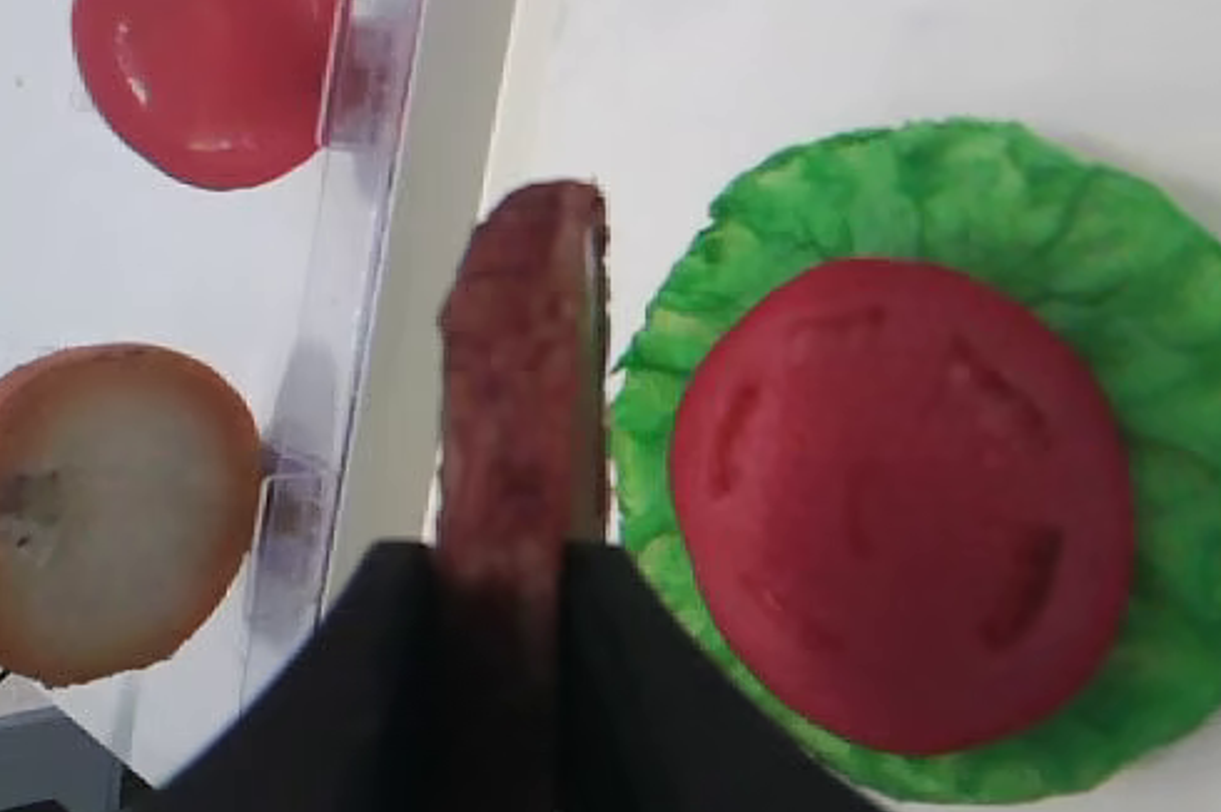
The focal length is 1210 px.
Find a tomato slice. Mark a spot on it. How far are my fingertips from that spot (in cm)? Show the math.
Where the fingertips would meet: pixel (493, 621), depth ~ 12.2 cm
Tomato slice: pixel (898, 462), depth ~ 20.3 cm
Forward = object depth - fingertip depth = 20.3 - 12.2 = 8.1 cm
Right of the fingertips ~ 6.7 cm
Down from the fingertips ~ -1.0 cm
Straight-line distance = sqrt(forward**2 + right**2 + down**2) = sqrt(8.1**2 + 6.7**2 + (-1.0)**2) = 10.6 cm
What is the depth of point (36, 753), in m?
1.038
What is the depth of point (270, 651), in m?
0.328
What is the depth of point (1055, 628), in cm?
18.6
